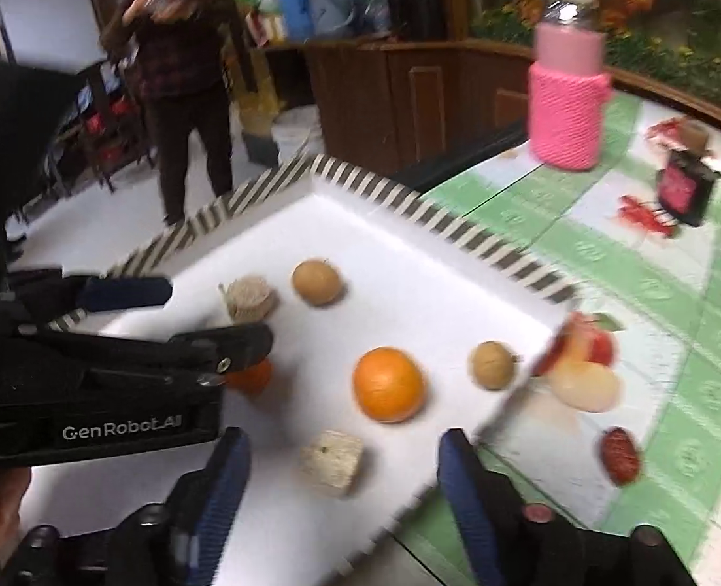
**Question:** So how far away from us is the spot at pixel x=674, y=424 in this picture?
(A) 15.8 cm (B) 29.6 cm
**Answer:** (A)

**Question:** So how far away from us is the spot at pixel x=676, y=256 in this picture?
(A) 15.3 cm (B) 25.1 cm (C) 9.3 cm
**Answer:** (B)

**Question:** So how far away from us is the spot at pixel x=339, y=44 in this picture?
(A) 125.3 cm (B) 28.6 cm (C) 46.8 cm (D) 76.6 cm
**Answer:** (A)

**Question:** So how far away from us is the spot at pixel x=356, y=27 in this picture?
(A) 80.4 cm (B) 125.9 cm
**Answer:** (B)

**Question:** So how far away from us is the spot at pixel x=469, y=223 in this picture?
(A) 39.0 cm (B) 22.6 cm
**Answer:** (B)

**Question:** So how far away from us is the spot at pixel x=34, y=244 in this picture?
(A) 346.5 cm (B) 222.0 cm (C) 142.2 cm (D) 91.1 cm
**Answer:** (B)

